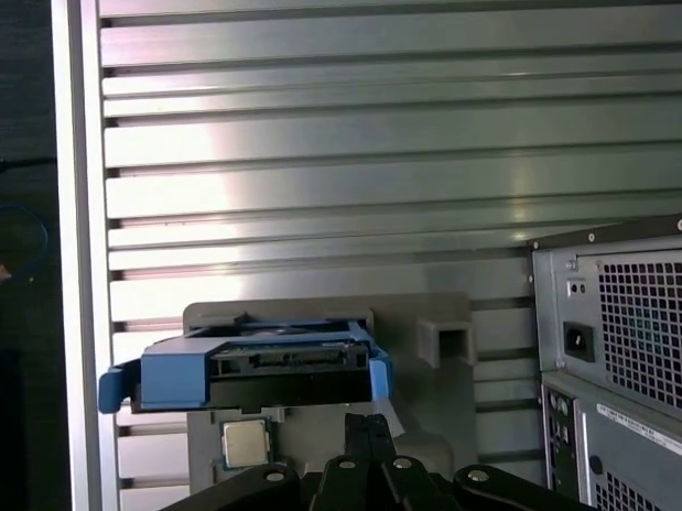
- Who is nearer to the camera, the surface at x=30, y=175 or the surface at x=490, y=256?
- the surface at x=490, y=256
- Who is nearer to the camera, the surface at x=385, y=49 or the surface at x=327, y=365?
- the surface at x=327, y=365
- Who is nearer to the camera, the surface at x=2, y=290 or the surface at x=283, y=124?
- the surface at x=283, y=124
- In this picture, how far from the camera is the surface at x=118, y=62, in millimetres?
- 339 millimeters
- Not the pixel distance, the real one: how far is the surface at x=385, y=49 from the surface at x=490, y=256, in millimetres?
- 183 millimeters
- Estimate how far the surface at x=118, y=62 lies from the surface at x=283, y=124 in the physical scene. (Unit: millimetres)
- 138 millimeters
